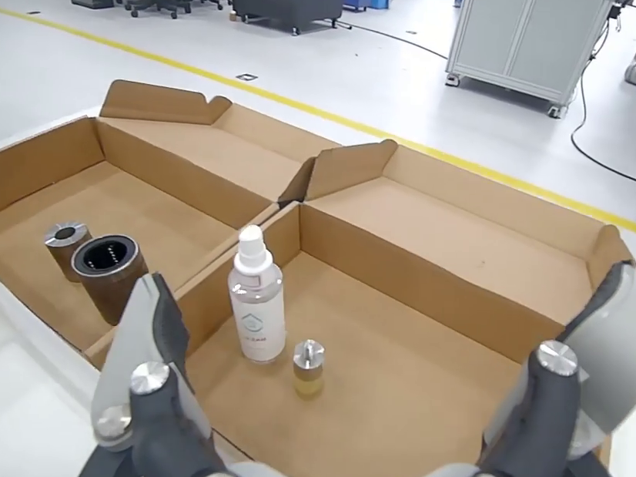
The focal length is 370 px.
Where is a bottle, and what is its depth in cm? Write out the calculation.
Location: (258, 305)
Edge pixels: (229, 296), (282, 293)
Size in the image = √((282 − 229)² + (296 − 293)²) = 53 px
Physical size ≈ 3.9 cm
Depth = focal length × physical size ÷ size in the image = 370 × 3.9 ÷ 53 = 27.2 cm
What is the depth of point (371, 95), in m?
2.436
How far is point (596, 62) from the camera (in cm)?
379.2
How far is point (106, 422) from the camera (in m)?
0.080
